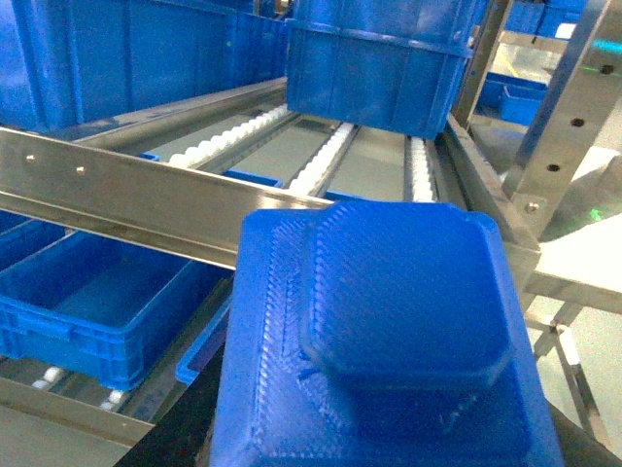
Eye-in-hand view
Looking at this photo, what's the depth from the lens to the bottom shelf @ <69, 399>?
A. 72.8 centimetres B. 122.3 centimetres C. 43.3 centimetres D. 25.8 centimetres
A. 72.8 centimetres
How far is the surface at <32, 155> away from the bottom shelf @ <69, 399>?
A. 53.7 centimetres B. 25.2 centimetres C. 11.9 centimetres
A. 53.7 centimetres
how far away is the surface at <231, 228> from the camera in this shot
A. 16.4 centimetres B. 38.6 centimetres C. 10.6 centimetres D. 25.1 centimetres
B. 38.6 centimetres
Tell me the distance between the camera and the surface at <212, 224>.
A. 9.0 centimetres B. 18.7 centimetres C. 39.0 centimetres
C. 39.0 centimetres
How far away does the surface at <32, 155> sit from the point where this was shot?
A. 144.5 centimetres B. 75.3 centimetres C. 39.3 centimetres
C. 39.3 centimetres
